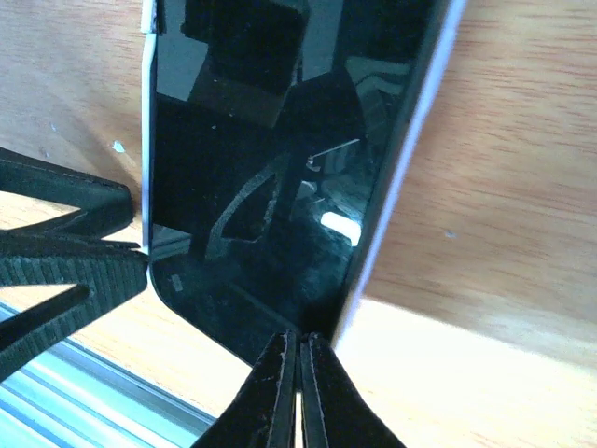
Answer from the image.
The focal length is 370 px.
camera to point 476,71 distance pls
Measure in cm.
That's 8.0cm.

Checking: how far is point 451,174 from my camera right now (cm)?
Point 451,174 sits about 9.0cm away.

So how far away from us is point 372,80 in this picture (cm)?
About 8.0cm.

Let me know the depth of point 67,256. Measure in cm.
It's roughly 9.2cm from the lens.

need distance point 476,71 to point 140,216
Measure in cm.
Roughly 12.0cm.

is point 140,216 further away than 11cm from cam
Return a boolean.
True

